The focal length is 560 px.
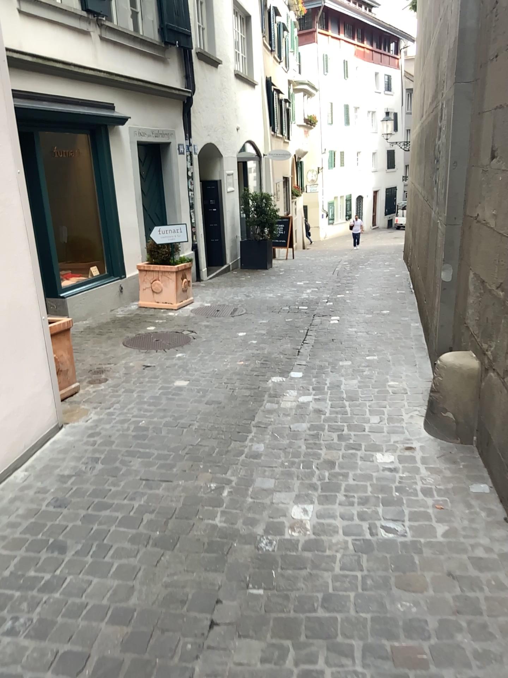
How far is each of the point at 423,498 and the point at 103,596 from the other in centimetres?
148

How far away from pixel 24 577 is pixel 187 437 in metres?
1.37

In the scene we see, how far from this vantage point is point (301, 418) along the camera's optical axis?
3643 mm

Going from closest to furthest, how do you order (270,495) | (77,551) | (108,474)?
1. (77,551)
2. (270,495)
3. (108,474)

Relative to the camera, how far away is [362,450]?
3.15 meters

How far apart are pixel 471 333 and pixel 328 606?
2100mm

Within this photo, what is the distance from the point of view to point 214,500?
2.72 meters

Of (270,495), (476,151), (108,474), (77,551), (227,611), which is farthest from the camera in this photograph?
(476,151)

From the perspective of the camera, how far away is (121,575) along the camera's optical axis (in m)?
2.20

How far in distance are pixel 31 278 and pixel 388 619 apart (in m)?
2.42

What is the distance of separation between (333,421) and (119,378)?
5.90 ft

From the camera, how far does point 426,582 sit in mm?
2080

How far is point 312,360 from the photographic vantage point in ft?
15.8

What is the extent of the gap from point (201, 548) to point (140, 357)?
9.24ft

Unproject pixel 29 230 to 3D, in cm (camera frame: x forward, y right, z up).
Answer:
(315, -125, 56)

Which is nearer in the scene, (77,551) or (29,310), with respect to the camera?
(77,551)

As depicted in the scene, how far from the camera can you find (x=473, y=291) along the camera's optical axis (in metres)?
3.48

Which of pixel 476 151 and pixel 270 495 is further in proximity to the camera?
pixel 476 151

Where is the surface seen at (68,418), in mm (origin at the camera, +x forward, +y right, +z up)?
(3641, -1190, -561)

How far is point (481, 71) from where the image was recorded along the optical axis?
10.7 ft

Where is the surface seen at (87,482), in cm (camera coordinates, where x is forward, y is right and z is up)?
(290, -85, -77)

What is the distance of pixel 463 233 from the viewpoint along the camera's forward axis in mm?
3578

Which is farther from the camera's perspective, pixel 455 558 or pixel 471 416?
pixel 471 416
